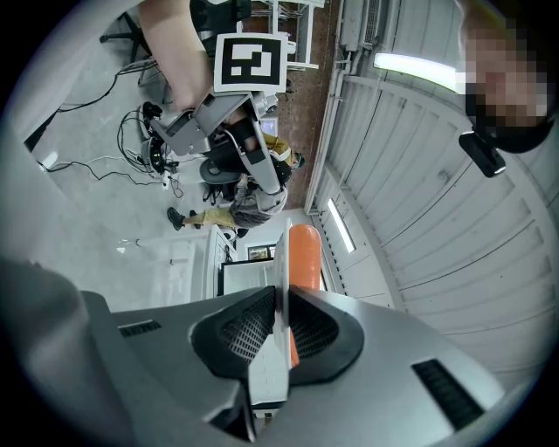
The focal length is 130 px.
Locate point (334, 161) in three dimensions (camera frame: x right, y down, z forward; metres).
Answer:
(1.307, -1.447, 2.883)

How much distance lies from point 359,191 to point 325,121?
1.557 metres

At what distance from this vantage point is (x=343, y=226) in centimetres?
230.0

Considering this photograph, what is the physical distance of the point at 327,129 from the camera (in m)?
2.281

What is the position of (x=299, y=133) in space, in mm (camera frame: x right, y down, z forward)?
(405, -1945, 2552)

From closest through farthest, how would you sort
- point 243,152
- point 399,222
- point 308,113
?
point 243,152
point 399,222
point 308,113

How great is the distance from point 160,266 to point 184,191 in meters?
1.126

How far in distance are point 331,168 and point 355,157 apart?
0.807 metres

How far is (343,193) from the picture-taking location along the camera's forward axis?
247.4cm

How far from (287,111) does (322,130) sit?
81.7 cm

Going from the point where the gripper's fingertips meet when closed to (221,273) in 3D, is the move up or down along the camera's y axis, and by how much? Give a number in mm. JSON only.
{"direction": "down", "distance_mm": 278}

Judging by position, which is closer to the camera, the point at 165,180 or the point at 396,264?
the point at 165,180

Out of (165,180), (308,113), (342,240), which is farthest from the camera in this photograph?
(342,240)

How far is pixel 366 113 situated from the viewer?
1.556 m

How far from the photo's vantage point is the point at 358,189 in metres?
2.240

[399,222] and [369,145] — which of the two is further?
[369,145]

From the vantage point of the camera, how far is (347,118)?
6.673 feet

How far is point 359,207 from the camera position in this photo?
89.33 inches

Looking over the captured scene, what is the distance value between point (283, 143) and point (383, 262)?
220.0cm

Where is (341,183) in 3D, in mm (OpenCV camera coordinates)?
(1317, -822, 2627)

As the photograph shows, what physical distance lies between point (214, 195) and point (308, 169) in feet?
8.138

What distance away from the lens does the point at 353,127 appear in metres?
1.973

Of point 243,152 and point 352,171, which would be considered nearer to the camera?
point 243,152

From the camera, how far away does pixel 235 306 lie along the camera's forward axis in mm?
74

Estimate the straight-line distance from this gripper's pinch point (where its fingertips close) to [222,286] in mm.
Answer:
785

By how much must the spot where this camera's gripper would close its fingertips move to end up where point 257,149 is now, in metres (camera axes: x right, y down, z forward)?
(-0.021, -0.141, 0.040)

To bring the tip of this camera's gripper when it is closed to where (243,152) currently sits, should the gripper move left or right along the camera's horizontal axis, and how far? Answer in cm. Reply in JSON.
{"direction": "left", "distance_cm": 3.8}
